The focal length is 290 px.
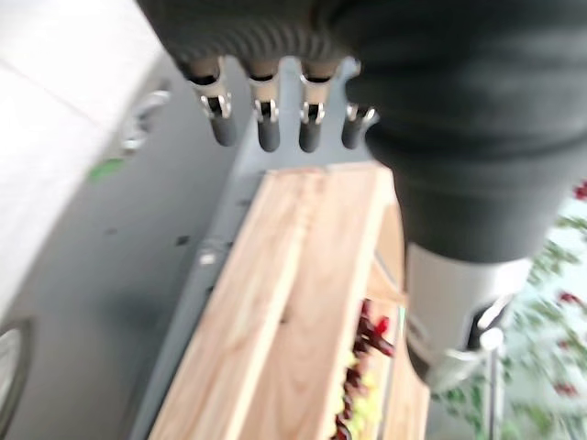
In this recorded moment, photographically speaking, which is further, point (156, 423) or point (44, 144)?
point (44, 144)

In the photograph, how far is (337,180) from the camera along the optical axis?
24.3cm

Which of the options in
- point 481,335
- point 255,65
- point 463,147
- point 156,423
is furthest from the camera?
point 156,423

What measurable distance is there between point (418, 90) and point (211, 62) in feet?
0.268

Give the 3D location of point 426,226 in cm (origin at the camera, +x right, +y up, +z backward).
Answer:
(2.9, 0.2, -6.5)

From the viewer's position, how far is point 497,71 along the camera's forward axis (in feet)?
0.140

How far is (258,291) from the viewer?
21.9 centimetres

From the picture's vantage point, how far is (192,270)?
0.244 m

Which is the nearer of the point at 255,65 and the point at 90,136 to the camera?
the point at 255,65

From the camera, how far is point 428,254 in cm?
6.8

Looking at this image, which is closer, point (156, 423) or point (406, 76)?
point (406, 76)

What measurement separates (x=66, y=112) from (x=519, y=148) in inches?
29.59

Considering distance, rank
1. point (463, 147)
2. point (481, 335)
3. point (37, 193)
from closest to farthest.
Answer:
point (463, 147) → point (481, 335) → point (37, 193)

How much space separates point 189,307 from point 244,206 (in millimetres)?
110

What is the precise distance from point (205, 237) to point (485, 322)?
0.226 metres

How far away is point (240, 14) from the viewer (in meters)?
0.062

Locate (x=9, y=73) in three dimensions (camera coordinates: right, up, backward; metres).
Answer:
(-0.506, 0.282, -0.498)

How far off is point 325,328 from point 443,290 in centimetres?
11.7

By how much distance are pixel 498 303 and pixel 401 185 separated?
37 mm

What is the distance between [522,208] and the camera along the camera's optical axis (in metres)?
0.054

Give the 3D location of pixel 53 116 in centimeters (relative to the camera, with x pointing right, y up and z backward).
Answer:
(-46.8, 22.5, -55.1)

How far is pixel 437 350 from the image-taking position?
0.084 m

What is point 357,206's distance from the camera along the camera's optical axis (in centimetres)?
21.6
